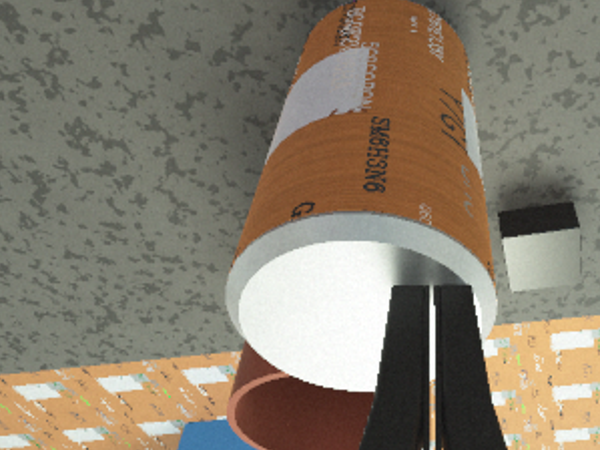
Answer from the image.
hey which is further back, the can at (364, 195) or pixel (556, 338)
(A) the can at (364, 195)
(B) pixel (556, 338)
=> (B) pixel (556, 338)
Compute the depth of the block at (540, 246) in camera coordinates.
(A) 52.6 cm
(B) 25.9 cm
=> (B) 25.9 cm
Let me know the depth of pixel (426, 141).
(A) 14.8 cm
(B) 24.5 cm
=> (A) 14.8 cm
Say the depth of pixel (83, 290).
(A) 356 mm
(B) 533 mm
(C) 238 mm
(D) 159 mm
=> (A) 356 mm
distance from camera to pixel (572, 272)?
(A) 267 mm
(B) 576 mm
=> (A) 267 mm
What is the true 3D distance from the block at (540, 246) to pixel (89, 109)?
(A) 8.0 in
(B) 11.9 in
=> (A) 8.0 in
